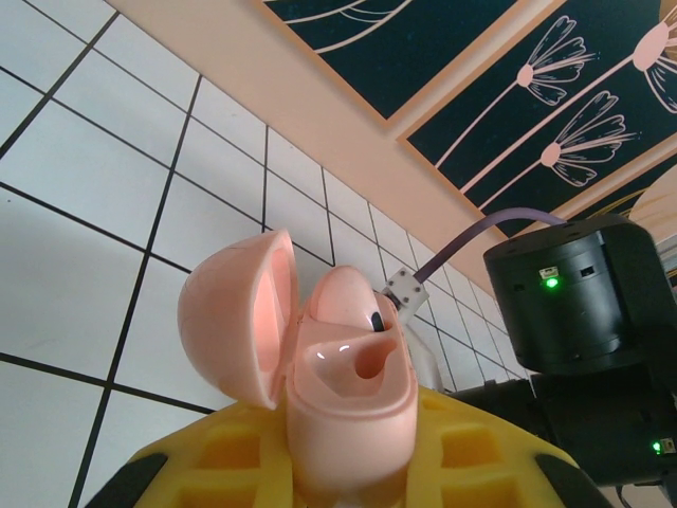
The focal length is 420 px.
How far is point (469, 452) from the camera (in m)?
0.069
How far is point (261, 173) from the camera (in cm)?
47.3
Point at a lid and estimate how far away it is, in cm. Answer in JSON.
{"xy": [235, 311], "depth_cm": 6.4}
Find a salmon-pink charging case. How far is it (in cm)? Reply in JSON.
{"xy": [354, 402], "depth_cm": 6.0}
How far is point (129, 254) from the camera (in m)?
0.282
